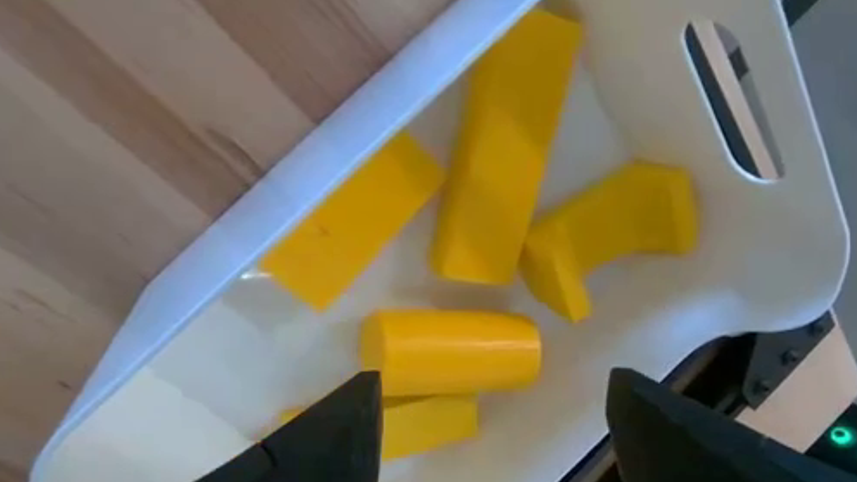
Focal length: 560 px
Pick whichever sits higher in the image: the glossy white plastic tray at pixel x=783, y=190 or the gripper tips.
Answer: The glossy white plastic tray at pixel x=783, y=190.
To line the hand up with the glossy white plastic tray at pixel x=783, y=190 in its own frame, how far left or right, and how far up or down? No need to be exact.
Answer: Right by 94 millimeters and up by 26 millimeters.
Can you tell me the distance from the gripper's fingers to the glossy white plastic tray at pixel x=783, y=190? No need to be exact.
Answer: 124 millimeters.
